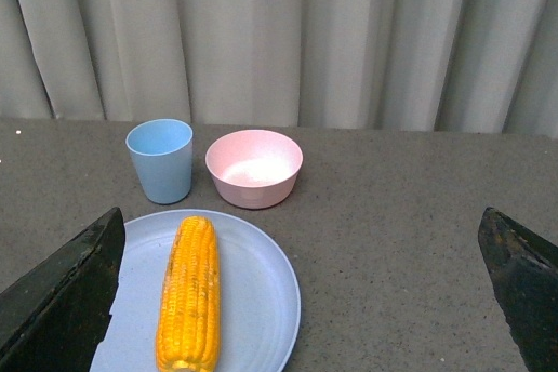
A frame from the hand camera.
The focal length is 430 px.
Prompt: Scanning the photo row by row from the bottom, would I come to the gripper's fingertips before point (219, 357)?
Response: nope

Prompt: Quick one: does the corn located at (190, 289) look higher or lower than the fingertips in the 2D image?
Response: lower

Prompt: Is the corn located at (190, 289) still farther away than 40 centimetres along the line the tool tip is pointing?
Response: nope

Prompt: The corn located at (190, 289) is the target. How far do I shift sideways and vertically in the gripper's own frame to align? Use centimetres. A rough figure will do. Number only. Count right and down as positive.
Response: [-6, 23]

